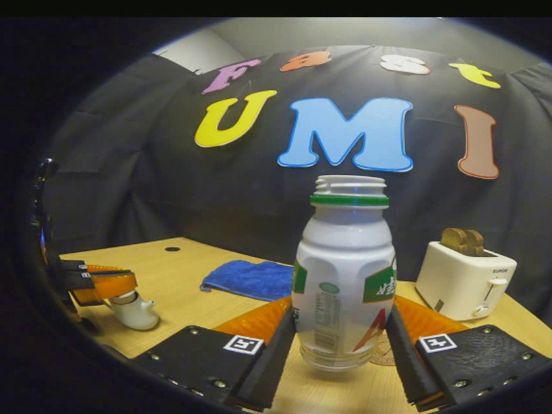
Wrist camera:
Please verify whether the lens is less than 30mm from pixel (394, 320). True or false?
false
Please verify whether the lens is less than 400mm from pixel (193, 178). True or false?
false
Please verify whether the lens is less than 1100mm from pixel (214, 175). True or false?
true
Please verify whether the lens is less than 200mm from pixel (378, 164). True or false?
false
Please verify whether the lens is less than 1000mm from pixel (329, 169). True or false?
true
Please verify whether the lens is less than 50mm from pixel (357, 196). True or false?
false
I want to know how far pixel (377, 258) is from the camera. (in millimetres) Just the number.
80
